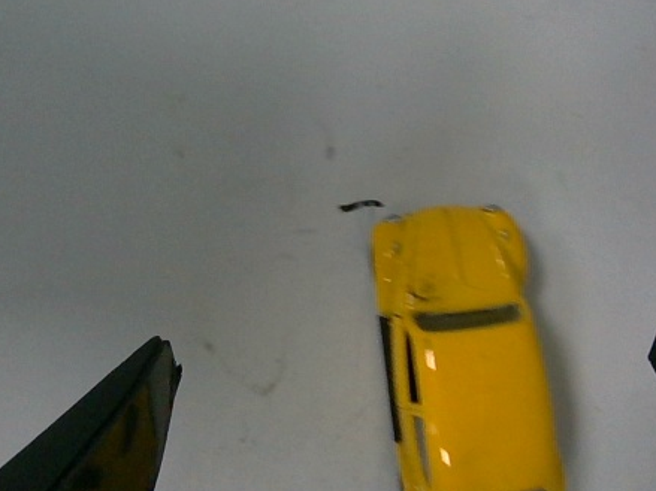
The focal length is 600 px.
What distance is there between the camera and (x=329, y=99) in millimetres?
223

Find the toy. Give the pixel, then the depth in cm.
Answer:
[468,382], 16.1 cm

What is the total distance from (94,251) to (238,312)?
54 millimetres

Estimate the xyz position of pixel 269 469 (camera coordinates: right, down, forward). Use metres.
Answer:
(-0.018, 0.069, 0.189)

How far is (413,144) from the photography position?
0.717ft

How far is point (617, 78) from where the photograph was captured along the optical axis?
0.229m

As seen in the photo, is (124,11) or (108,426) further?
(124,11)

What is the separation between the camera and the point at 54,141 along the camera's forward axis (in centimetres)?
21.7

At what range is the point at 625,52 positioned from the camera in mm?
232

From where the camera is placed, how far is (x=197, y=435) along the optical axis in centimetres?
19.2

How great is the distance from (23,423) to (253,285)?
0.083 meters

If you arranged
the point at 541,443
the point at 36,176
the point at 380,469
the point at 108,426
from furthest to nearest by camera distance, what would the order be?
1. the point at 36,176
2. the point at 380,469
3. the point at 541,443
4. the point at 108,426

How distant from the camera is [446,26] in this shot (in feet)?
0.765

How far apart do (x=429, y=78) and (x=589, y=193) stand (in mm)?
74

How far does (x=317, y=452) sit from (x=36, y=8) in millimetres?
199

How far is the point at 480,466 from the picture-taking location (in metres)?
0.157

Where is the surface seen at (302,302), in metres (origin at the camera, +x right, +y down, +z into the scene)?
(-0.008, 0.019, 0.202)

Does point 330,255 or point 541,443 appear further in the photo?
point 330,255
